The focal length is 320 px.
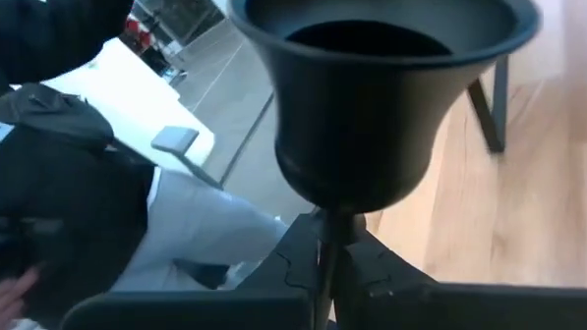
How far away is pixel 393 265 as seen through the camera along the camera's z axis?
0.07m

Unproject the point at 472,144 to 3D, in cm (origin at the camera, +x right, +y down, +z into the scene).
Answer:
(16.4, -1.8, 29.1)

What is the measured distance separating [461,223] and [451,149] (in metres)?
0.08

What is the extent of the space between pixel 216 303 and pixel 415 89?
0.04 meters

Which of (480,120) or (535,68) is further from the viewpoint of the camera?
(535,68)

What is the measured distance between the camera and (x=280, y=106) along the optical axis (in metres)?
0.07

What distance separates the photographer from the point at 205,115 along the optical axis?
3753 mm

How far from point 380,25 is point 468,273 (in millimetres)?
211

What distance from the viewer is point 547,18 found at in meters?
0.33

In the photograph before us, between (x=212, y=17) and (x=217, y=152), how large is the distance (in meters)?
3.03

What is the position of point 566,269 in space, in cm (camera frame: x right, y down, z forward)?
(16.8, 6.4, 19.4)

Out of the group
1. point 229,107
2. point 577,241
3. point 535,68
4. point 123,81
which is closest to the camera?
point 577,241

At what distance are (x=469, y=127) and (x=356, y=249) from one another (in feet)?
0.93

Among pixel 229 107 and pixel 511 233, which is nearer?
pixel 511 233

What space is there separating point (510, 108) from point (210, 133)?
305.8cm

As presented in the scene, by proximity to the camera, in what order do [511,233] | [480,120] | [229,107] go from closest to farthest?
[511,233] → [480,120] → [229,107]

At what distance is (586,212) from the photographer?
0.21 m

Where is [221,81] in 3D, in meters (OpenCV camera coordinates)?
(-0.969, -1.133, 4.293)

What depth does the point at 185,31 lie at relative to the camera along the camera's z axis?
4598 millimetres

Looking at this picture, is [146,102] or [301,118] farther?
[146,102]

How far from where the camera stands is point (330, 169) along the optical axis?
0.223 ft

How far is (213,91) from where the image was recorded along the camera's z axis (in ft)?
13.61

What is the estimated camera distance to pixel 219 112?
3508mm
